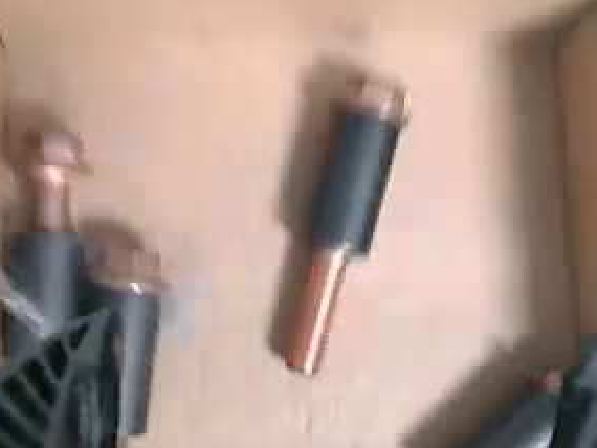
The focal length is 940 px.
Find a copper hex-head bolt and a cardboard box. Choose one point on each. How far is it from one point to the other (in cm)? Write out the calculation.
Copper hex-head bolt: pixel (371, 112), depth ≈ 24.2 cm
Cardboard box: pixel (189, 55), depth ≈ 25.8 cm
Difference in the image plane ≈ 5.0 cm
Depth difference = 25.8 − 24.2 = 1.6 cm
Straight-line distance = √(difference in the image plane² + depth difference²) = √(5.0² + 1.6²) = 5.2 cm
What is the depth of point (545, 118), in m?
0.259
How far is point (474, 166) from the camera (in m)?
0.257
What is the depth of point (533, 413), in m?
0.231
